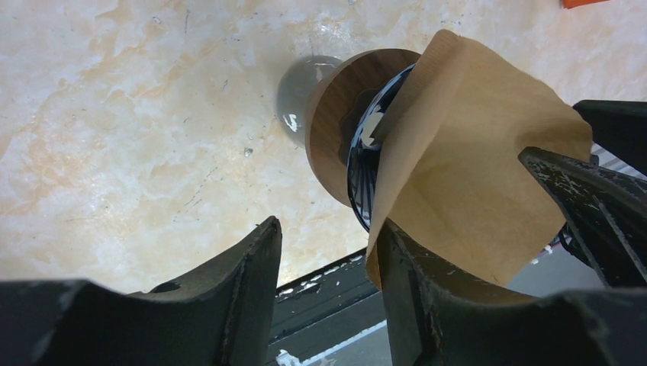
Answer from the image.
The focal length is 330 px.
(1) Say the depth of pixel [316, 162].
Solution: 0.191m
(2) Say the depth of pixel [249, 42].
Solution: 0.286m
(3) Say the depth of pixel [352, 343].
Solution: 0.452m
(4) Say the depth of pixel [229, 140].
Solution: 0.310m
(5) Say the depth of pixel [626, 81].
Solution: 0.452m
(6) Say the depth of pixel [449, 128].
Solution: 0.149m
